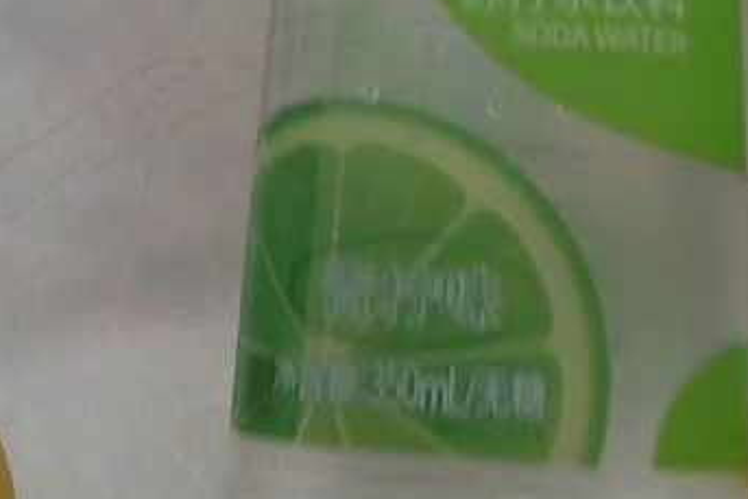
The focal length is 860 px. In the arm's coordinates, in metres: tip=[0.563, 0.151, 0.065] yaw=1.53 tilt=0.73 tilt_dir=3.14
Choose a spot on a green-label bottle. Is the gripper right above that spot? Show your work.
Green-label bottle: at (500, 271)
Where the gripper would land: (383, 465)
Error right in the picture ≈ 0.012 m
Error up in the picture ≈ 0.020 m
Picture right, in the arm's axes = (cos(yaw), sin(yaw)) = (cos(1.53), sin(1.53)) = (0.041, 0.999)
Picture up, in the arm's axes = (-sin(yaw), cos(yaw)) = (-0.999, 0.041)
Move = error right × picture right + error up × picture up = 0.012 × (0.041, 0.999) + 0.020 × (-0.999, 0.041) = (-0.019, 0.013) m
Goal = tip + move = (0.563, 0.151) + (-0.019, 0.013) = (0.544, 0.164) m
Length of the move = √((-0.019)² + 0.013²) = 0.023 m
Lined up (within 0.02 m)? 0.023 ≥ 0.02, so no
